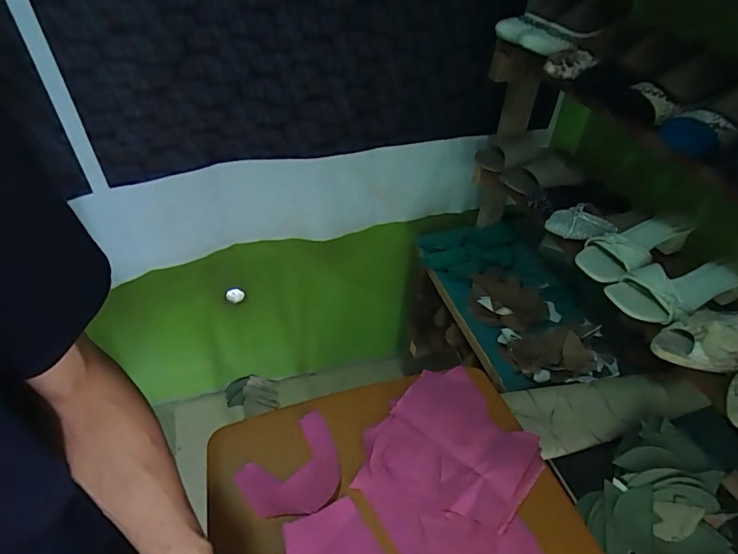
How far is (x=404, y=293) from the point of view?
1.384 meters

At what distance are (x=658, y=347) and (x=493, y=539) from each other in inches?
13.64

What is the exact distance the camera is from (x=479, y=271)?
1086mm

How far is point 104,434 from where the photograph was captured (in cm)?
38.0

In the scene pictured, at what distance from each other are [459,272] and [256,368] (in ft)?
2.539

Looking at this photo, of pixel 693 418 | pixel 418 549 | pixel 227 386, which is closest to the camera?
pixel 418 549

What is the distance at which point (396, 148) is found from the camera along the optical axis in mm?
1070

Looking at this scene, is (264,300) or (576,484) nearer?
(576,484)

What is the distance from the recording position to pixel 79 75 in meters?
0.807

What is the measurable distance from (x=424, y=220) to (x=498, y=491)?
2.594ft

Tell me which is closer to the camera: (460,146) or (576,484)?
(576,484)

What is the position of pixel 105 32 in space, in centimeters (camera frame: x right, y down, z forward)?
(-46.6, -43.3, 78.5)

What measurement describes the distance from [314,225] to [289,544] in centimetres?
78.5

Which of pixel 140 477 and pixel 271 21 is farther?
pixel 271 21

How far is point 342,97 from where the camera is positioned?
39.84 inches

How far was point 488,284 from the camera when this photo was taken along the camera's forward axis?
1038 mm

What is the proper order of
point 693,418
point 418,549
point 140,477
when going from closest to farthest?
1. point 140,477
2. point 418,549
3. point 693,418

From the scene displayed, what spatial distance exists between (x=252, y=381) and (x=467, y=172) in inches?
40.47

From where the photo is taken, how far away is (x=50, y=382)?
0.328m

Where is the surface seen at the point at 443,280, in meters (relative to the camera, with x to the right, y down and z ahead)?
(0.188, 0.010, 1.119)

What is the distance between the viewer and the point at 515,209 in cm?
122.7

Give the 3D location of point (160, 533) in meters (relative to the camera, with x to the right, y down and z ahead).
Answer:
(-0.187, 0.231, 0.399)

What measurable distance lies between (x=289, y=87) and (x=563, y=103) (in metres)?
0.552
